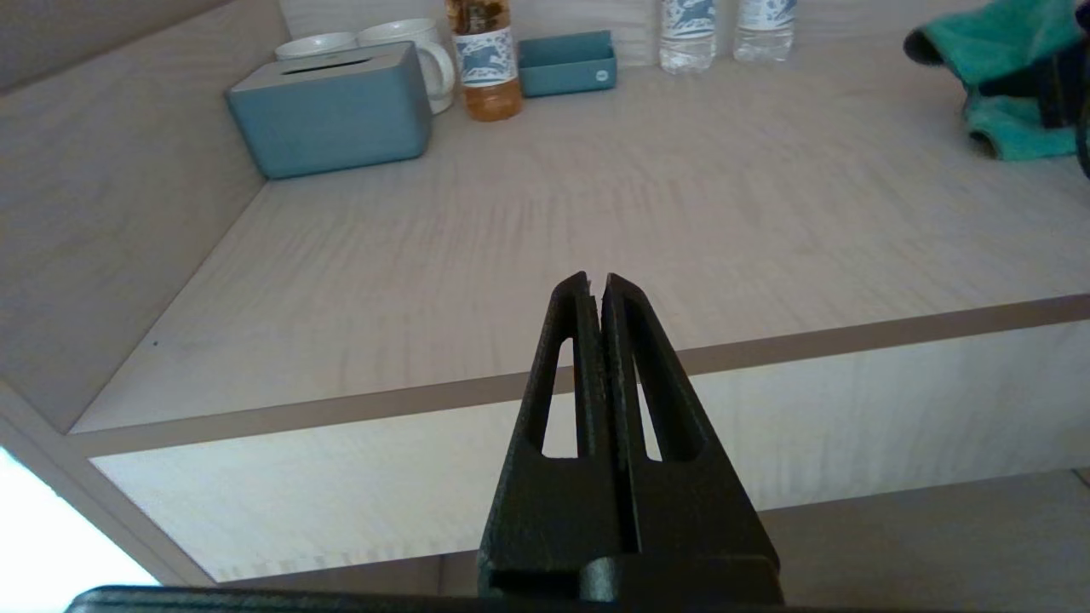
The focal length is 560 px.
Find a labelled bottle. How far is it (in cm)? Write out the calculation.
Pixel: (497, 60)
Edge pixels: (457, 62), (515, 53)
Span in the image = √((515 − 457)² + (62 − 53)²) = 59 px
Physical span ≈ 6.1 cm
Distance = focal length × physical span ÷ span in the image = 560 × 6.1 ÷ 59 = 57.9 cm
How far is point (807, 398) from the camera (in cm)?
29.6
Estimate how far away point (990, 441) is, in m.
0.324
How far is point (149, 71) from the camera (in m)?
0.396
